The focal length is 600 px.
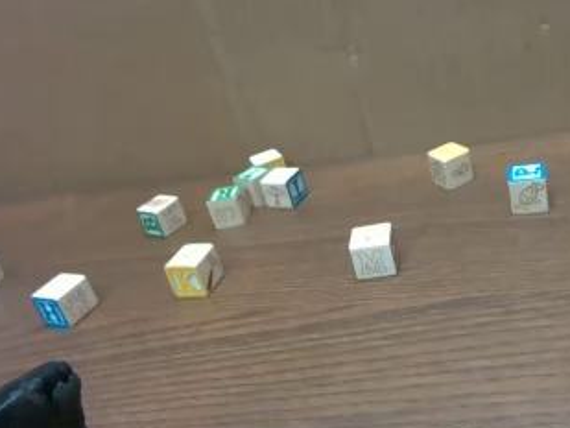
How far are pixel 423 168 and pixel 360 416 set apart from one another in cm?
31.2

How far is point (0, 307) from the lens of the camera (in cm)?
59.2

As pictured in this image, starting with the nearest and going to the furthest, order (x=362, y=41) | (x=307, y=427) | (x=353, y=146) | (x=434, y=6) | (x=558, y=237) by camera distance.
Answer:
(x=307, y=427), (x=558, y=237), (x=434, y=6), (x=362, y=41), (x=353, y=146)

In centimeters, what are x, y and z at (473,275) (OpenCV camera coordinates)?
(13.4, 4.5, 41.4)

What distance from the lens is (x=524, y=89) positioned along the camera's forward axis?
0.560m

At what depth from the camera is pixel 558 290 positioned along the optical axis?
37.2 centimetres

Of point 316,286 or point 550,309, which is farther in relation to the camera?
point 316,286

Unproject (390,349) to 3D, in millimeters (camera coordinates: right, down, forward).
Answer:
(67, 86, 378)

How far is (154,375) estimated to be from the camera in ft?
1.418

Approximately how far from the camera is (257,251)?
1.772 feet

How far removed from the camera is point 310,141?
674mm

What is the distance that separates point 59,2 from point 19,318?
1.139ft

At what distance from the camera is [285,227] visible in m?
0.563

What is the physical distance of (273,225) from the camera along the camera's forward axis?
57.4 cm

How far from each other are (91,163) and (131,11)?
0.221 metres

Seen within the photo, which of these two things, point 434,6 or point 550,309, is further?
point 434,6

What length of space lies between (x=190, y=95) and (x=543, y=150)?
1.281 feet

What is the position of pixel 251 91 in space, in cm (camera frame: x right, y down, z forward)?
(-3.4, -13.5, 66.7)

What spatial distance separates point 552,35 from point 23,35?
1.934 feet

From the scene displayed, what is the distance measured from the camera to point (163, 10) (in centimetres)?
65.3

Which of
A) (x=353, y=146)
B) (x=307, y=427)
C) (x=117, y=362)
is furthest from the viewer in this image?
(x=353, y=146)

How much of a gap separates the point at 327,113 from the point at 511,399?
40.4cm
